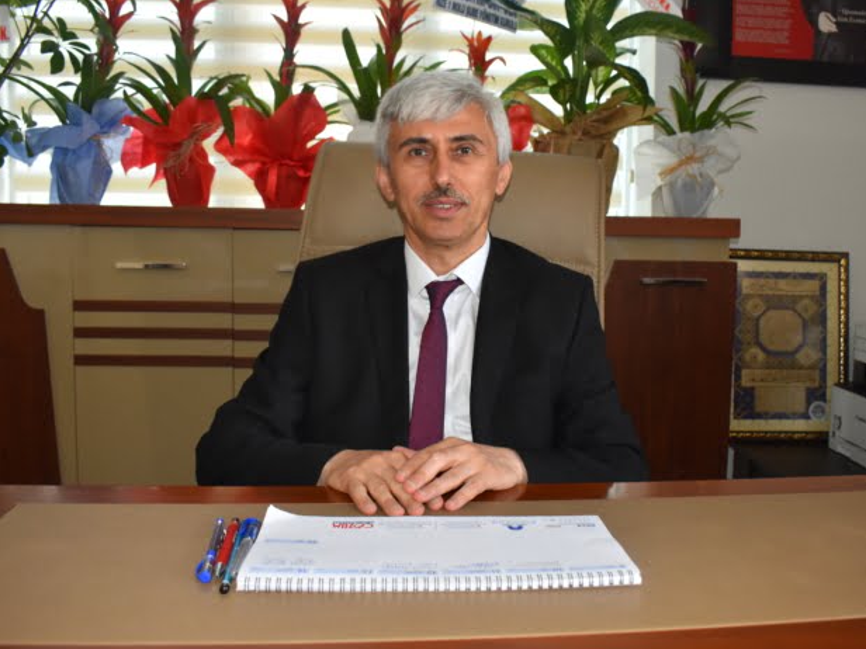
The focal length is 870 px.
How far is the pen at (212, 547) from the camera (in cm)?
80.2
